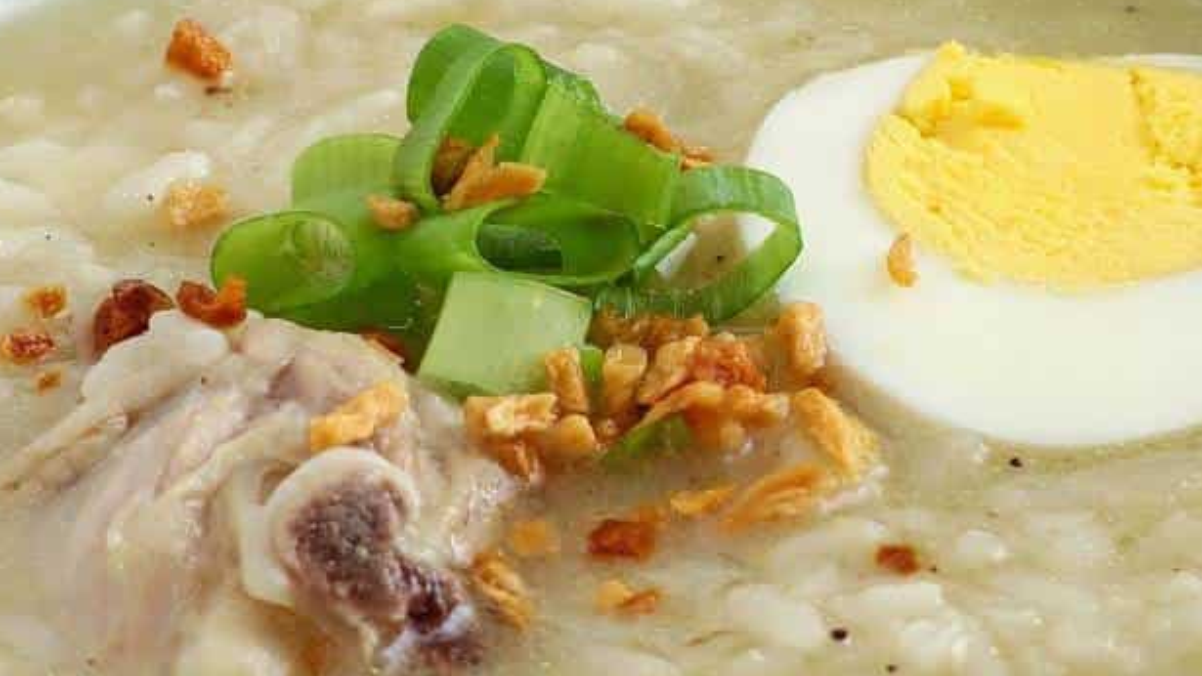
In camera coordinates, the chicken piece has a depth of 0.446 m.
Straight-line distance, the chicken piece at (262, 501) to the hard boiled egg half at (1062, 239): 0.082 m.
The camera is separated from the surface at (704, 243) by 0.482 m.
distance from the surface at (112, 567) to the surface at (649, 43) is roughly 0.090 m
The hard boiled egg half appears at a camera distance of 0.489 m.
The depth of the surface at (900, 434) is 0.472 m.
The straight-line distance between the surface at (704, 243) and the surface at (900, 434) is 0.025 m.
